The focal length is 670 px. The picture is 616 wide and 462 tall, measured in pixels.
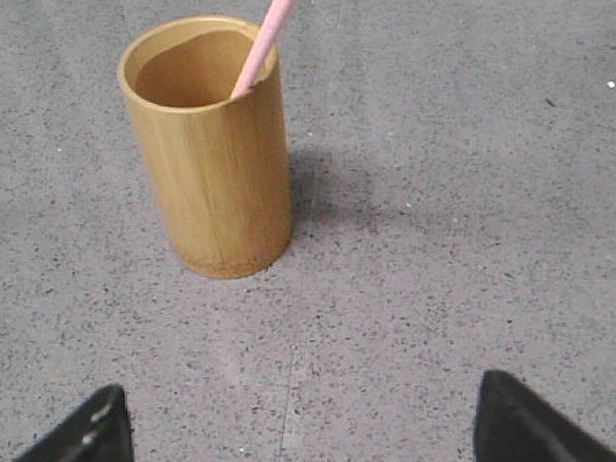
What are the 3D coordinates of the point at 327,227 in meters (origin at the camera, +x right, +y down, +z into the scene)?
(0.013, -0.002, 0.434)

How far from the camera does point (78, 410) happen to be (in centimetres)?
10.1

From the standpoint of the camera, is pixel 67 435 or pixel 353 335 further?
pixel 353 335

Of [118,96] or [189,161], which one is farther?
[118,96]

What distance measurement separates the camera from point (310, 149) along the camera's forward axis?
486mm

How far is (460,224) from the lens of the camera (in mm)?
432

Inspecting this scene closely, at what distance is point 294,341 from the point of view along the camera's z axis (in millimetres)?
376

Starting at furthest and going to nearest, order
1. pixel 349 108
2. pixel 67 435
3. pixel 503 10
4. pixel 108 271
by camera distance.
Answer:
pixel 503 10
pixel 349 108
pixel 108 271
pixel 67 435

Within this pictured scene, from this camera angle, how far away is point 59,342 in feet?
1.249

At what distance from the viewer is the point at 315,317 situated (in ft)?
1.268

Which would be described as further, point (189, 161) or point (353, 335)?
point (353, 335)

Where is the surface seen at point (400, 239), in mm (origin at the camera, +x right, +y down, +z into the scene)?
(58, 6, 425)

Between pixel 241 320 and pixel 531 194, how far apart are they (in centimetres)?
21.0

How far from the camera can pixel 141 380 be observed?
363 mm

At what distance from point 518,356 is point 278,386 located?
0.428ft

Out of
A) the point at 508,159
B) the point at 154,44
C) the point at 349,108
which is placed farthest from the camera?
the point at 349,108

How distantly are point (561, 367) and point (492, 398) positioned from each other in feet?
0.924

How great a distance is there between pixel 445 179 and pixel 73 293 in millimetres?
252

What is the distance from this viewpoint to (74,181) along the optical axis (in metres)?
0.471

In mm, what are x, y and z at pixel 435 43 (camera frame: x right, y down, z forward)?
(106, -157, 569)

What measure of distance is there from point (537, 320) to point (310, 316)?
128 millimetres

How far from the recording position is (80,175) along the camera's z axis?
1.559 ft

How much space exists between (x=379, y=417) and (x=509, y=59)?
1.101 ft
